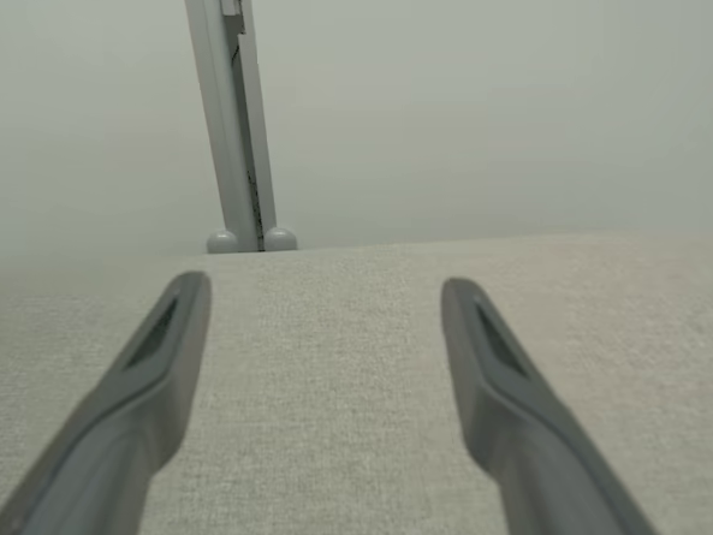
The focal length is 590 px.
greater camera distance (the point at <578, 9>, the point at <646, 186>): the point at <646, 186>
closer to camera (the point at <320, 180> vs the point at <352, 402>): the point at <352, 402>
camera proximity the point at <673, 250> vs the point at <134, 215>: the point at <673, 250>
the point at <313, 415> range from camera: 250 mm
